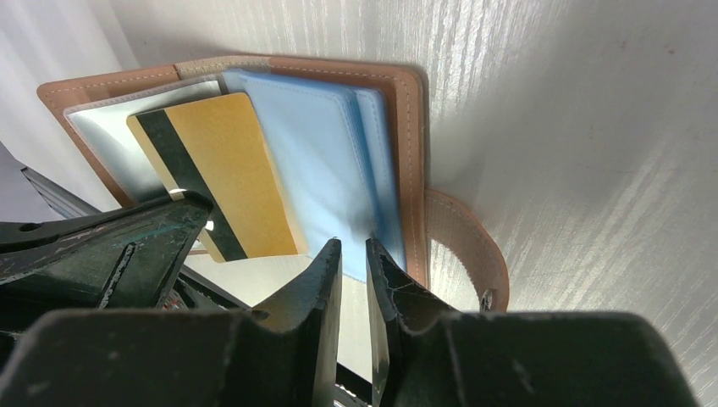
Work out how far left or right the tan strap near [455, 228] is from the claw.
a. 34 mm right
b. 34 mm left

a

